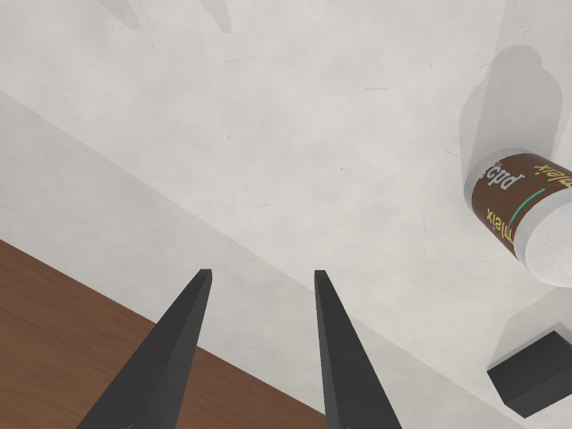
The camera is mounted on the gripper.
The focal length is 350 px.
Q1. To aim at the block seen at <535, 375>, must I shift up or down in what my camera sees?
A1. down

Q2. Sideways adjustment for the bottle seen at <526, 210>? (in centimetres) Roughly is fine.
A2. right by 15

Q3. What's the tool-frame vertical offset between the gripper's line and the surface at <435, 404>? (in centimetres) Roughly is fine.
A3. down by 28

